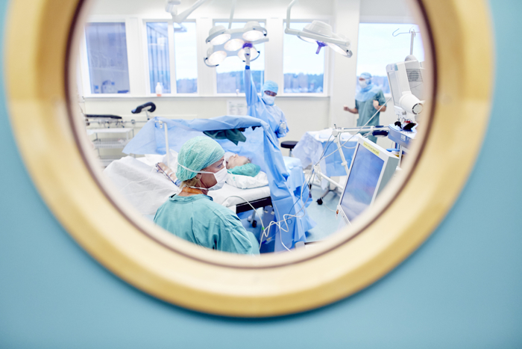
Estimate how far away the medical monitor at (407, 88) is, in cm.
179.6
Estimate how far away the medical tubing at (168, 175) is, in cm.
217.2
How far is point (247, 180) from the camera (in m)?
2.211
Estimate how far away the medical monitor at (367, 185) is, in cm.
117.1
